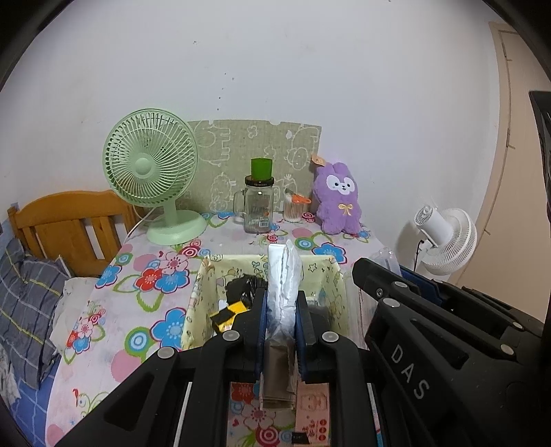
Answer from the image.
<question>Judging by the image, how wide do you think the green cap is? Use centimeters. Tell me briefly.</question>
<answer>I'd say 5.0 cm.</answer>
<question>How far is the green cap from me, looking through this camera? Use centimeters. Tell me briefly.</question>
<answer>47.5 cm or so.</answer>
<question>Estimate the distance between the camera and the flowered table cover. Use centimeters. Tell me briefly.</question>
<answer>Roughly 29.4 cm from the viewpoint.</answer>
